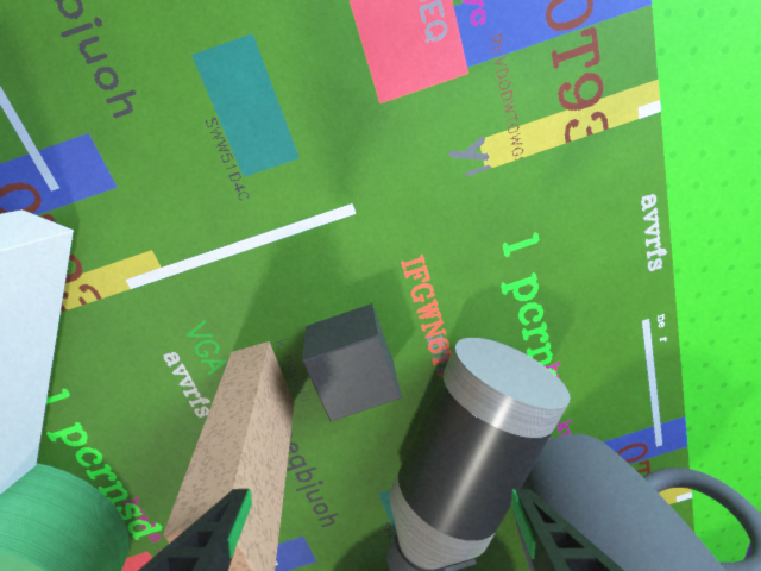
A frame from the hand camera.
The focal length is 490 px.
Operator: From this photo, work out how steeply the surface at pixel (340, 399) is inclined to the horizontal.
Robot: about 0°
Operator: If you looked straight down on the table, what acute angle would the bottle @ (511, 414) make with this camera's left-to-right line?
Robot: about 70°
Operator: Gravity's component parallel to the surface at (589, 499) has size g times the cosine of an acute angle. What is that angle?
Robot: about 4°
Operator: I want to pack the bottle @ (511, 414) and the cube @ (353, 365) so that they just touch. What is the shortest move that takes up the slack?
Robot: about 1.8 centimetres
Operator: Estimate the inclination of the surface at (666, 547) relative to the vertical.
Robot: about 1°
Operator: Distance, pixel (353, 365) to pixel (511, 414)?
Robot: about 6.7 centimetres
